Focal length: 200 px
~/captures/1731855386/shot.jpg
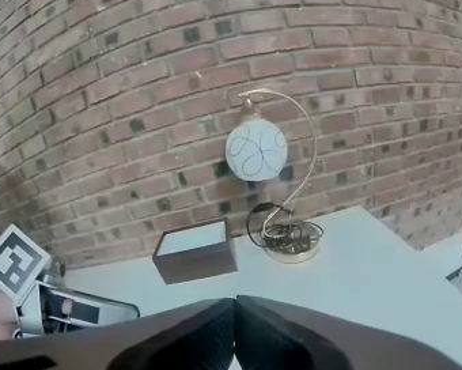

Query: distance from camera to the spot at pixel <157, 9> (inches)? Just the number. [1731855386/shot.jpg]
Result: 16.2
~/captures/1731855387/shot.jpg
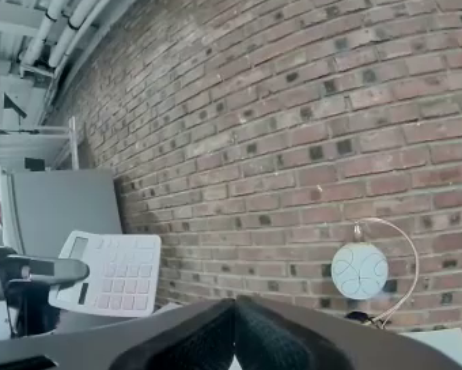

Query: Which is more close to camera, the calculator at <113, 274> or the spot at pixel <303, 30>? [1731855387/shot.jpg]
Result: calculator at <113, 274>
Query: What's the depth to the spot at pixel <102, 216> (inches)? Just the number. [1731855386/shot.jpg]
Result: 23.5
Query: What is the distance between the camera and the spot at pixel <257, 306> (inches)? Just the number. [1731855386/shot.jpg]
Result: 3.4
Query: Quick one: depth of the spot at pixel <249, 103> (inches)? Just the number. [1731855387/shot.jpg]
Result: 25.8
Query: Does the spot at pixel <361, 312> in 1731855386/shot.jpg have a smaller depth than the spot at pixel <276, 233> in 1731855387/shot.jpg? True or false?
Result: true
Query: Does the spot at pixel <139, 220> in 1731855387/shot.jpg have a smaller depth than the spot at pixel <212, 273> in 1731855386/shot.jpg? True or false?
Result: false
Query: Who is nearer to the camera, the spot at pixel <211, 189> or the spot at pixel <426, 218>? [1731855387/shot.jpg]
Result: spot at pixel <426, 218>
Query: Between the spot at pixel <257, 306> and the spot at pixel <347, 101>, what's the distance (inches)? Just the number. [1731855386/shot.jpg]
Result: 23.9
